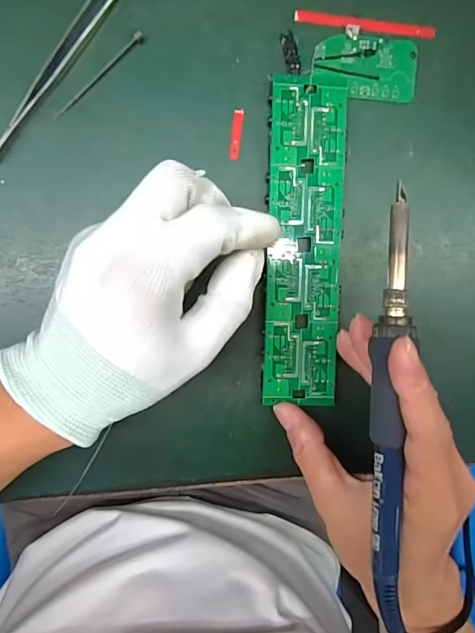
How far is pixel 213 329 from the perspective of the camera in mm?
211

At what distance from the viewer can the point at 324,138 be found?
25.7cm

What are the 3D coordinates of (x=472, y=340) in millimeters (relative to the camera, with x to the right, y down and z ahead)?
(145, 15, 286)

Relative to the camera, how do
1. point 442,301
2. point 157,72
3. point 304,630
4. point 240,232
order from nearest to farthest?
point 240,232, point 157,72, point 442,301, point 304,630

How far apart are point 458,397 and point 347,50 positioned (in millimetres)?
216

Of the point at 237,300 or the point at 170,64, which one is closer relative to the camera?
the point at 237,300

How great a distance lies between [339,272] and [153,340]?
4.84 inches

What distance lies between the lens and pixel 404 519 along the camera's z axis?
0.723 ft

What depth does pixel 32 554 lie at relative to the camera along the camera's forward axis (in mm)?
390

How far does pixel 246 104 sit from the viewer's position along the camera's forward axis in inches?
10.22

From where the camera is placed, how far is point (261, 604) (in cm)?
35.7

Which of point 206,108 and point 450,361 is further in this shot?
point 450,361

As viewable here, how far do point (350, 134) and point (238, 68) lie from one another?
73 millimetres

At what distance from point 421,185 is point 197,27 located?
15.4cm

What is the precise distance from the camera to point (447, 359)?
28.6cm

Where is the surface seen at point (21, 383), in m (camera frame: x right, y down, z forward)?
(-0.096, 0.030, 0.211)

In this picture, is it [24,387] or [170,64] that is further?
[170,64]

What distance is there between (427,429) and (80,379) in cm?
15.1

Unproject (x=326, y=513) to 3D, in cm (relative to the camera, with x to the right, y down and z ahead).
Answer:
(4.7, 10.5, 24.9)

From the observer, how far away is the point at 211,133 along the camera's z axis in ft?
0.850

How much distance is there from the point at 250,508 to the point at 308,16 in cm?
40.3

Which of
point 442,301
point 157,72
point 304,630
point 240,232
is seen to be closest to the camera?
point 240,232

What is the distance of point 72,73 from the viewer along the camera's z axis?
25.0 cm
